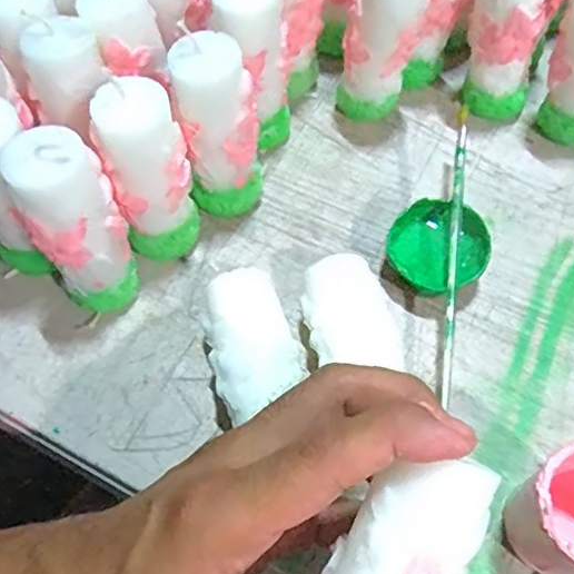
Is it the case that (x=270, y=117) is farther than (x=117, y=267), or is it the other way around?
(x=270, y=117)

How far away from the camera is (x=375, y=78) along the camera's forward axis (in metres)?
0.38

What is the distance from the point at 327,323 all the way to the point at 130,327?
0.11m

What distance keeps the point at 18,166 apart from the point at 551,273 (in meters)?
0.29

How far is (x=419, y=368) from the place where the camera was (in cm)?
33.7

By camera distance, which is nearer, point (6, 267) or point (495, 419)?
point (495, 419)

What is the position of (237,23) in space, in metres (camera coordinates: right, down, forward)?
(-0.026, -0.138, 0.330)

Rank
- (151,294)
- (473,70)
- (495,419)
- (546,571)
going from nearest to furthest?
(546,571) < (495,419) < (151,294) < (473,70)

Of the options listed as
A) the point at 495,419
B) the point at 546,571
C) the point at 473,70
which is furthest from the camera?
the point at 473,70

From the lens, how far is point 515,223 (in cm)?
38.2

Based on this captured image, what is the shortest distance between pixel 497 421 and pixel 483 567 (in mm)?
71

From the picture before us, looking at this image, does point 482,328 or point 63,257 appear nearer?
point 63,257

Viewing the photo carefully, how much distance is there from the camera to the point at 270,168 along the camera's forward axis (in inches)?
15.76

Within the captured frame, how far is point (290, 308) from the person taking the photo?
35.6 cm

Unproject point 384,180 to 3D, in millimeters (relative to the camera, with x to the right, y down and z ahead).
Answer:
(61, -67, 396)

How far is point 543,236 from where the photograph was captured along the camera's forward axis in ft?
1.24

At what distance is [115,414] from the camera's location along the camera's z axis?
0.33 meters

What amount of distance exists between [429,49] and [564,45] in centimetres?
8.1

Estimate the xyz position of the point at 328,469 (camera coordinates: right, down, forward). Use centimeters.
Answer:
(1.2, 5.3, 18.2)

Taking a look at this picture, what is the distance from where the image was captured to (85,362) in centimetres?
34.0

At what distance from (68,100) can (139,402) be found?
6.35 inches

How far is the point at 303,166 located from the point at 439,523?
262 mm

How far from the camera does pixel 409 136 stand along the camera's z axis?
417 mm
